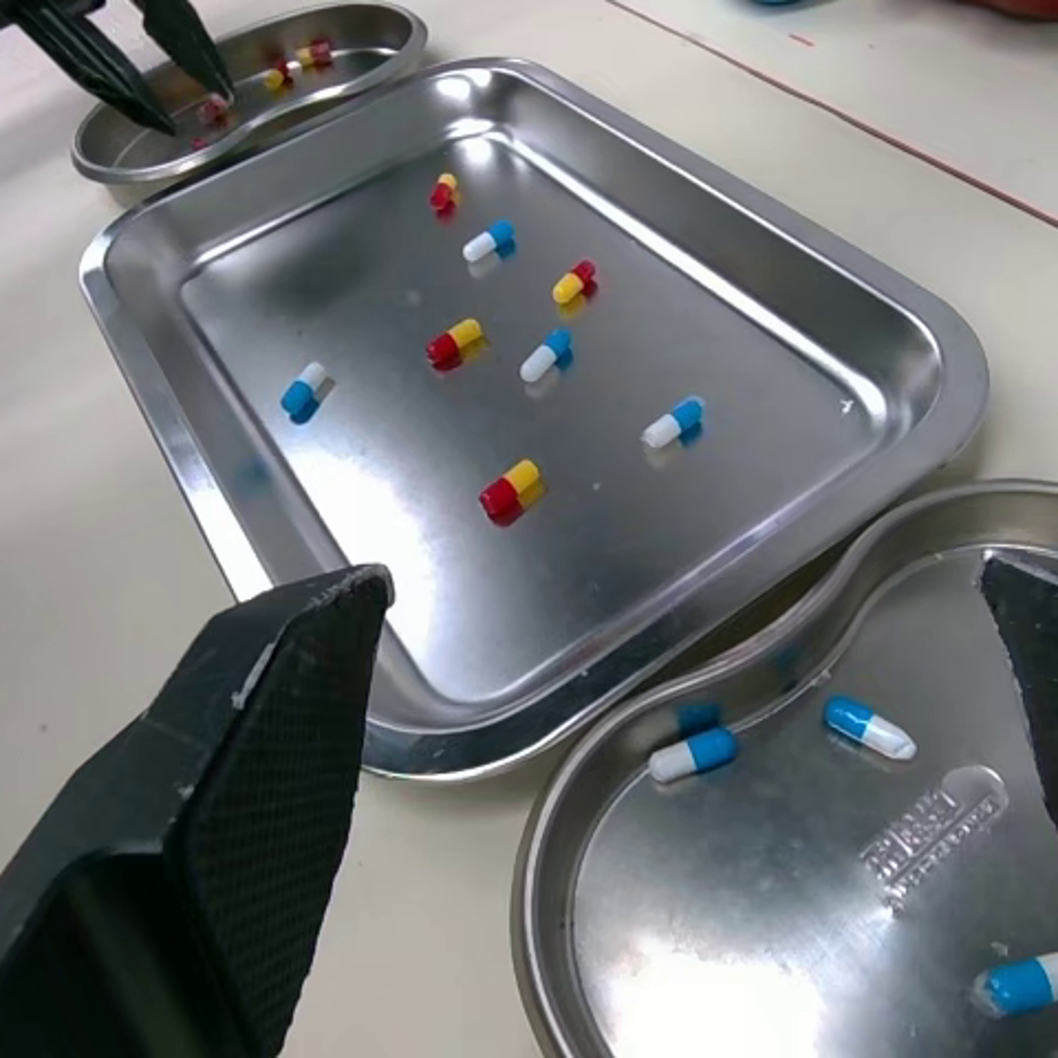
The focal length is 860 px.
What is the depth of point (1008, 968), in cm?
16.3
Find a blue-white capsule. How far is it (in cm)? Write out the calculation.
Pixel: (704, 750)
Edge pixels: (650, 773), (734, 740)
Size in pixels = √((734 - 650)² + (773 - 740)²) = 90 px
Physical size ≈ 2.1 cm
Distance = focal length · physical size / size in pixels = 860 · 2.1 / 90 = 20.1 cm
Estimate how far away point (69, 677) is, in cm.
23.9
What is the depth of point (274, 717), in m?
0.070
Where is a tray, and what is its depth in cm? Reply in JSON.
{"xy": [836, 375], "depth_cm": 27.0}
